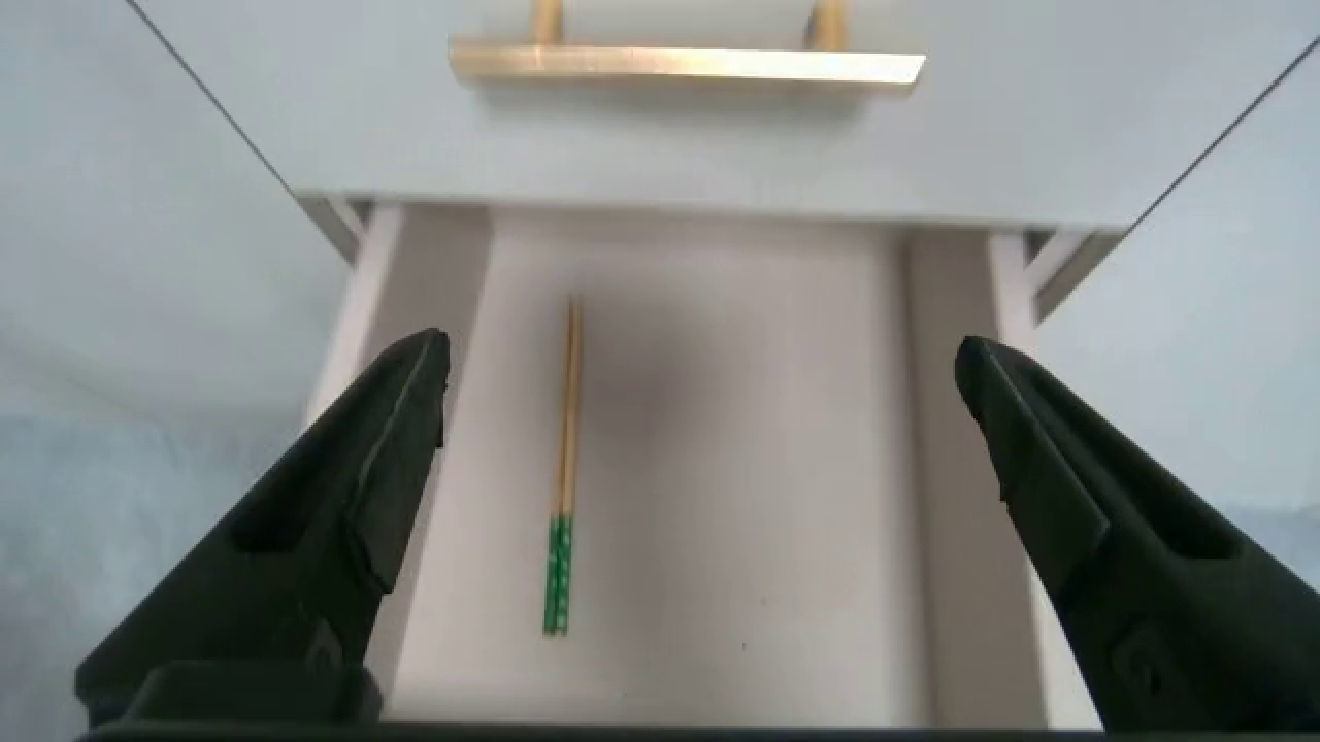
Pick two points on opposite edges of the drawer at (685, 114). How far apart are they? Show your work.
Physical size: about 36.7 cm
Opposite edges: (232, 114), (1238, 114)
Size in the image = 1238 - 232 = 1006 px
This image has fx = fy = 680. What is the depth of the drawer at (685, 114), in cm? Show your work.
Depth = focal length * physical size / size in the image = 680 * 36.7 / 1006 = 24.8 cm
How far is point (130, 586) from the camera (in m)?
0.822
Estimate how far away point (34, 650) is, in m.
0.799
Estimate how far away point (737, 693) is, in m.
0.404
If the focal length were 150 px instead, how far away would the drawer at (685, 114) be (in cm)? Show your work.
Depth = focal length * physical size / size in the image = 150 * 36.7 / 1006 = 5.5 cm
